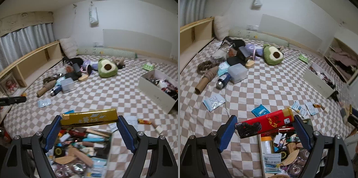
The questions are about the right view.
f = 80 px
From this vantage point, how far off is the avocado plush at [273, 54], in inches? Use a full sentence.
Seen from the camera, the avocado plush at [273, 54] lies at a depth of 25.6 in.
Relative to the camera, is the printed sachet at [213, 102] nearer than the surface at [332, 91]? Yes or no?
yes
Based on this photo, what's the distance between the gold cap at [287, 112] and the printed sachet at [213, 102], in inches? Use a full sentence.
distance from the gold cap at [287, 112] to the printed sachet at [213, 102] is roughly 14.0 in
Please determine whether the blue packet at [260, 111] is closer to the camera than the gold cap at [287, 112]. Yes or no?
no
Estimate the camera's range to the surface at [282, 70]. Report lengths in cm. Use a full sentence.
The surface at [282, 70] sits 69.4 cm from the camera.
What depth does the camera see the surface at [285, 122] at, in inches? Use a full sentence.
Looking through the camera, the surface at [285, 122] is about 3.7 in away.
